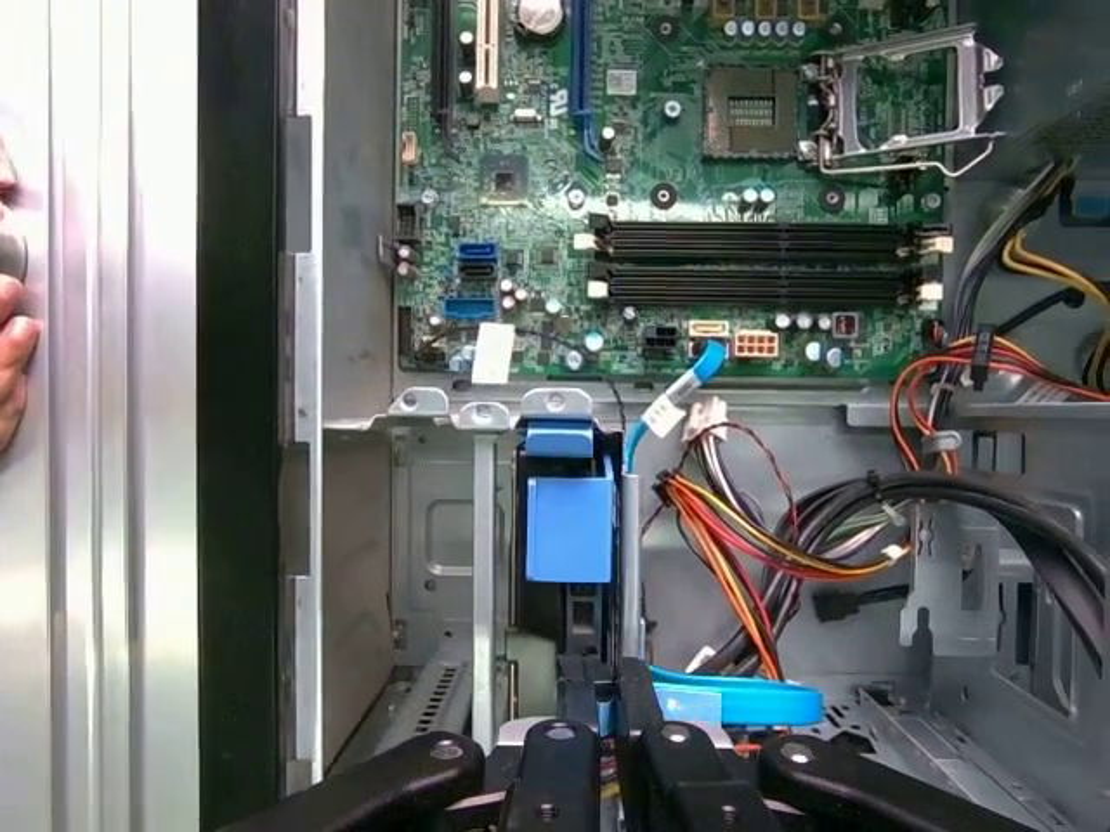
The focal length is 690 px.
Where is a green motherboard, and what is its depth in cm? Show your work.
Pixel: (599, 130)
Edge pixels: (398, 189), (944, 189)
Size in the image = 944 - 398 = 546 px
Actual size ≈ 24.3 cm
Depth = focal length × actual size / size in the image = 690 × 24.3 / 546 = 30.7 cm
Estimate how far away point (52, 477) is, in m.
0.334
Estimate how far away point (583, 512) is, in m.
0.170
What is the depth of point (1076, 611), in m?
0.202
